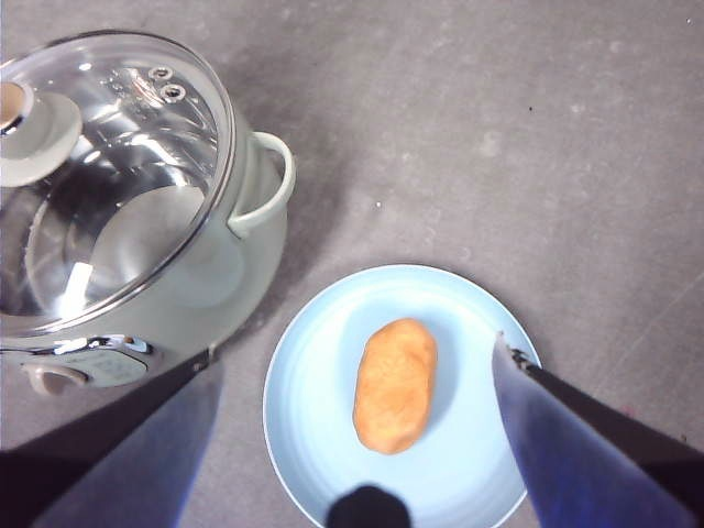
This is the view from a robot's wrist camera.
Along the approach axis only, how far from the fingertips to the lid @ column 118, row 125? In centimeters, please. Tell me briefly. Around 31.2 centimetres forward.
Along the approach axis only, how far from the fingertips to the potato @ column 399, row 360? In centimeters, please. Tell me briefly. Around 16.3 centimetres forward.
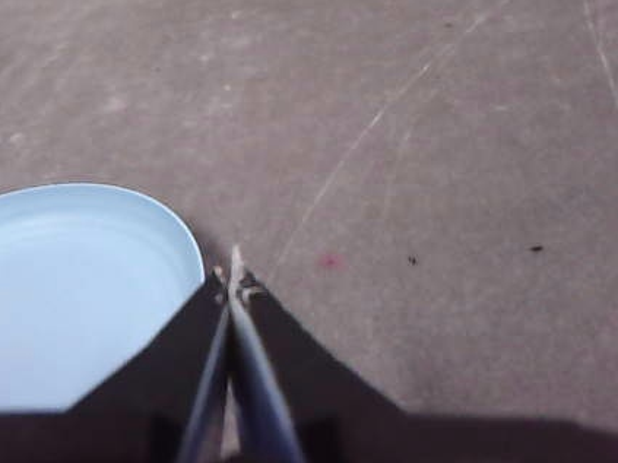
Along the approach axis only, how far from the fingertips to the plate @ column 13, row 300? In centimeters, please. Tell me briefly. Around 16.2 centimetres forward.
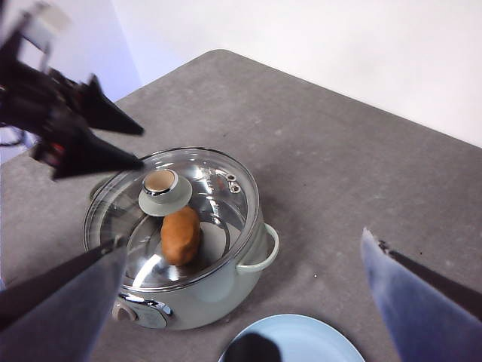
Along the approach axis only, how far from the fingertips to the lid @ column 224, row 199? In centimeters, please. Tell me briefly. Around 38.0 centimetres forward.
